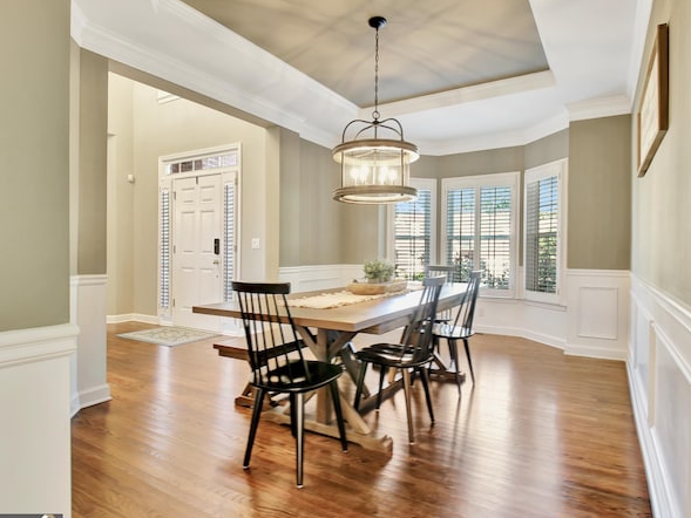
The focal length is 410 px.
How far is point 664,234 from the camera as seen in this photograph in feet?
6.12

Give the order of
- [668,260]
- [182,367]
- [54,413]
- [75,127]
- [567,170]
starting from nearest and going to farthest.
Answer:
1. [54,413]
2. [668,260]
3. [75,127]
4. [182,367]
5. [567,170]

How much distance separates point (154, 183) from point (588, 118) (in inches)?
230

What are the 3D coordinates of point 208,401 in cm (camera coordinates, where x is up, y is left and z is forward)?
(-106, 102, 309)

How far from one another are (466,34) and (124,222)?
18.3 feet

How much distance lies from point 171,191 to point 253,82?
2.74 metres

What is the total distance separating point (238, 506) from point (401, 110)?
4410 millimetres

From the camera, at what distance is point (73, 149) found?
9.41ft

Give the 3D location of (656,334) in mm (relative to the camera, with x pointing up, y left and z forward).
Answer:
(-366, -1502, 1959)

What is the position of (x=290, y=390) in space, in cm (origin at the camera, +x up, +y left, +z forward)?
(-64, 27, 202)

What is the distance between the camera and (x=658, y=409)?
6.13ft

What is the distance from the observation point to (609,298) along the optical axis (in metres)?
4.30

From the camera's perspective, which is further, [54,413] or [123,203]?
[123,203]

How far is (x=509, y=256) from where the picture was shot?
5581 millimetres

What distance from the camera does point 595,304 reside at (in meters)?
4.39

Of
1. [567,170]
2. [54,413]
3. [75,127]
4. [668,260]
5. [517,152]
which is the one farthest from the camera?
[517,152]

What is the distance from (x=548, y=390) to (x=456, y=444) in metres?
1.38

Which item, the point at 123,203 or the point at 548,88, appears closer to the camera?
the point at 548,88

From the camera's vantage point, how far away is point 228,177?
5586 millimetres

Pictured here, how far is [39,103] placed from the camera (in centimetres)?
110

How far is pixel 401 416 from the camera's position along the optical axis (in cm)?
280

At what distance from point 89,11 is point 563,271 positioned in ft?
16.6

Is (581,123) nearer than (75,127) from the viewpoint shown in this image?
No
